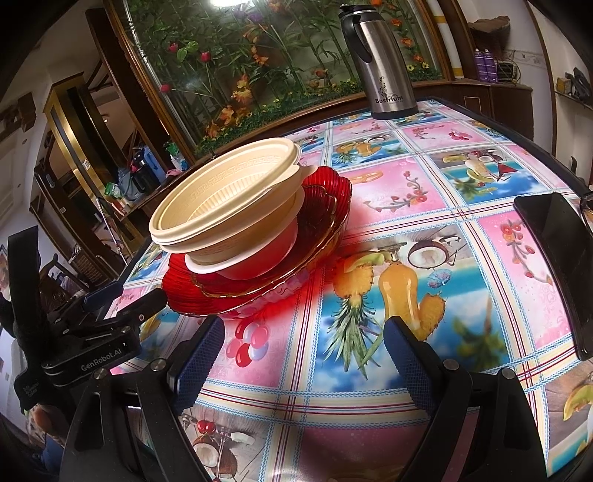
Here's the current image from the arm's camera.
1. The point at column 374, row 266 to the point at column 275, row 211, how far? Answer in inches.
3.4 in
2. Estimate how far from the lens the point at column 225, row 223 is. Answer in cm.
13.3 cm
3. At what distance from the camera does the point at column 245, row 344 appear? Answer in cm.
16.7 cm
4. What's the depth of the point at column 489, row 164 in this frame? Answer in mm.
200 mm
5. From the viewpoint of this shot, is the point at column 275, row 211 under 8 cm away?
no
